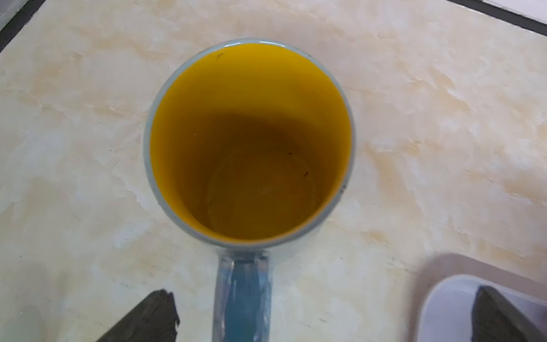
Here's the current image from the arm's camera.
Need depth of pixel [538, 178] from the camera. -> The range from the camera to pixel [538, 178] is 24.5 cm.
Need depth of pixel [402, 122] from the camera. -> The range from the camera to pixel [402, 122] is 25.8 cm.
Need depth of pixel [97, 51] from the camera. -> The range from the camera to pixel [97, 51] is 27.4 cm.
